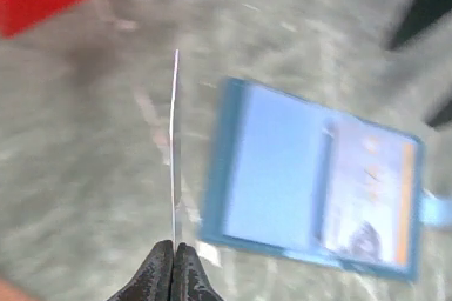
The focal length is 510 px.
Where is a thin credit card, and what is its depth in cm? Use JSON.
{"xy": [366, 223], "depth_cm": 33.8}
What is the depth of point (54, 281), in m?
0.270
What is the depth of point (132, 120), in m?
0.295
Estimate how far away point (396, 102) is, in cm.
36.4
